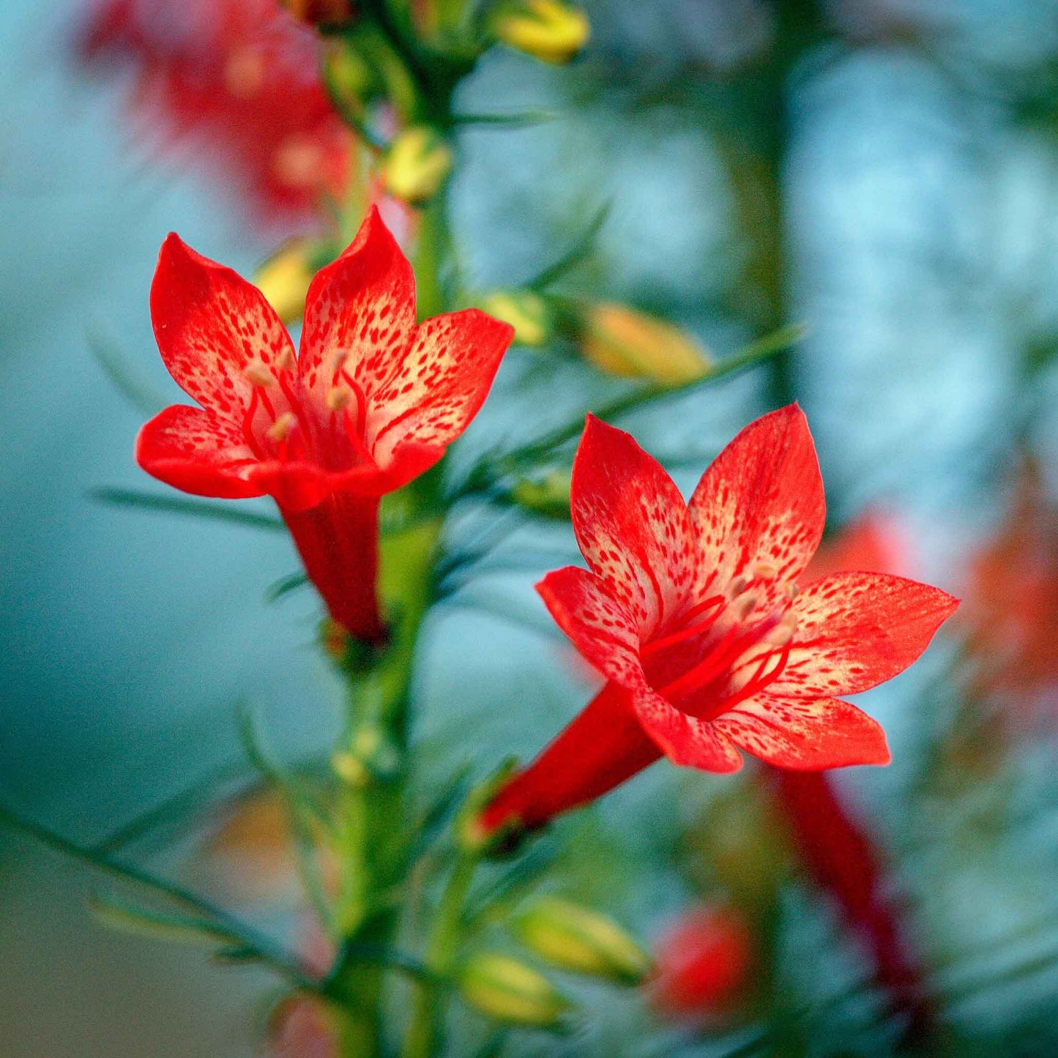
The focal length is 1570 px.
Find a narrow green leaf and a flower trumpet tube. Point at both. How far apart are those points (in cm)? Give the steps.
Narrow green leaf: at (630, 403), depth ≈ 9.5 cm
Flower trumpet tube: at (712, 621), depth ≈ 9.0 cm
Gap in the image plane ≈ 1.4 cm
Depth gap = 9.5 - 9.0 = 0.5 cm
Total distance = sqrt(gap in the image plane^2 + depth gap^2) = sqrt(1.4^2 + 0.5^2) = 1.5 cm
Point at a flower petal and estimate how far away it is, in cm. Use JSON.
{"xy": [632, 525], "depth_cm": 8.3}
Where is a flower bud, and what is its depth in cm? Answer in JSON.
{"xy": [639, 345], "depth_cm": 10.8}
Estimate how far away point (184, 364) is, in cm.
8.3
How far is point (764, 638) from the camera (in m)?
0.088
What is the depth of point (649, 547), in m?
0.085
